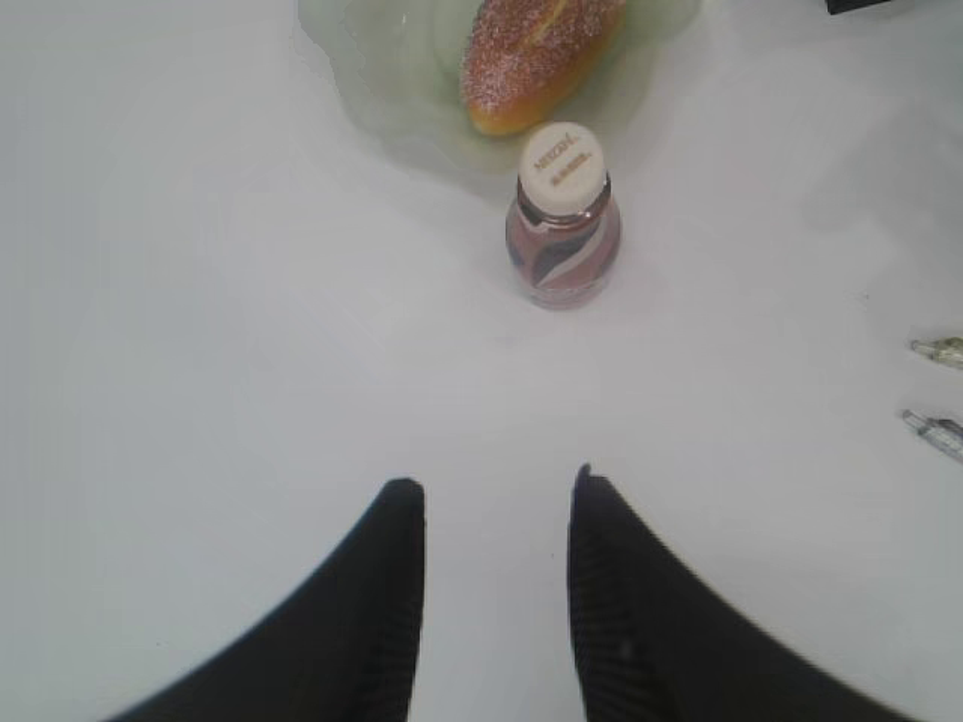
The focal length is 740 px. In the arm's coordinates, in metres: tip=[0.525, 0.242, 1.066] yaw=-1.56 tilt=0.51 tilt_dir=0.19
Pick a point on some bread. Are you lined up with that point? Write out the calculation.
Bread: pixel (533, 48)
Going straight down, the gripper lands at: (542, 464)
Error right in the image ≈ -0.002 m
Error up in the image ≈ 0.215 m
Image right, in the arm's axes = (cos(yaw), sin(yaw)) = (cos(-1.56), sin(-1.56)) = (0.011, -1.000)
Image up, in the arm's axes = (-sin(yaw), cos(yaw)) = (1.000, 0.011)
Move = error right × image right + error up × image up = -0.002 × (0.011, -1.000) + 0.215 × (1.000, 0.011) = (0.215, 0.004) m
Goal = tip + move = (0.525, 0.242) + (0.215, 0.004) = (0.740, 0.246) m
Length of the move = √(0.215² + 0.004²) = 0.215 m
Lined up (within 0.02 m)? 0.215 ≥ 0.02, so no
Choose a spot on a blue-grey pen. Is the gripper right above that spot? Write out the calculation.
Blue-grey pen: pixel (941, 432)
Going straight down, the gripper lands at: (542, 464)
Error right in the image ≈ 0.210 m
Error up in the image ≈ 0.020 m
Image right, in the arm's axes = (cos(yaw), sin(yaw)) = (cos(-1.56), sin(-1.56)) = (0.011, -1.000)
Image up, in the arm's axes = (-sin(yaw), cos(yaw)) = (1.000, 0.011)
Move = error right × image right + error up × image up = 0.210 × (0.011, -1.000) + 0.020 × (1.000, 0.011) = (0.022, -0.210) m
Goal = tip + move = (0.525, 0.242) + (0.022, -0.210) = (0.547, 0.032) m
Length of the move = √(0.022² + (-0.210)²) = 0.211 m
Lined up (within 0.02 m)? 0.211 ≥ 0.02, so no
